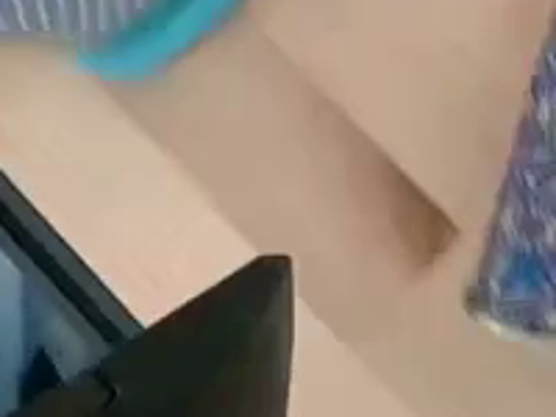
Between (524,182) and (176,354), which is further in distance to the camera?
(524,182)

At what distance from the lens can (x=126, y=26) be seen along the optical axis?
0.731 ft

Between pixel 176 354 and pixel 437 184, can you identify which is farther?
pixel 437 184

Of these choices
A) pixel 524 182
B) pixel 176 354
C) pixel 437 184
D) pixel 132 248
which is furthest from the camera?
pixel 132 248

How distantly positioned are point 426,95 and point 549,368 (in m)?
0.075

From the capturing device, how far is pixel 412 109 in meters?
0.221

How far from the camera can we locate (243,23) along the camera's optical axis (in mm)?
236

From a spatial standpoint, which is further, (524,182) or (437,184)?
(437,184)

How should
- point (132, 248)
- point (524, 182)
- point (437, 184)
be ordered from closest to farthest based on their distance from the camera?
1. point (524, 182)
2. point (437, 184)
3. point (132, 248)

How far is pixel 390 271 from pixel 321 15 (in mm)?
68

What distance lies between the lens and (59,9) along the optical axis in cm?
20.1

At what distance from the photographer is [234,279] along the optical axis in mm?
101

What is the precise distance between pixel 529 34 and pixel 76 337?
16.2 cm

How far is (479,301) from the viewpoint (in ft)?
0.566

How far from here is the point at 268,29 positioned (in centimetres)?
23.3

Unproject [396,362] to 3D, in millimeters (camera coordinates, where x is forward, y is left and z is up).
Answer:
(240, -32, -41)

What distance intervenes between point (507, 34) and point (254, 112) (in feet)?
0.233

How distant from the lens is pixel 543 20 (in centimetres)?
20.2

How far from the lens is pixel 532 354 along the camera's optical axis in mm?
223

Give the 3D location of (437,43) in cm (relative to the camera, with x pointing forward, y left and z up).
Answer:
(21.4, -3.9, 4.0)

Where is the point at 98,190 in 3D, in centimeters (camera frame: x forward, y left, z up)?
(26.7, 5.0, 0.6)

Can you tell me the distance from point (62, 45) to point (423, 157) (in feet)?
0.299

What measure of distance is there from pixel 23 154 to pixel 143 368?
8.25 inches
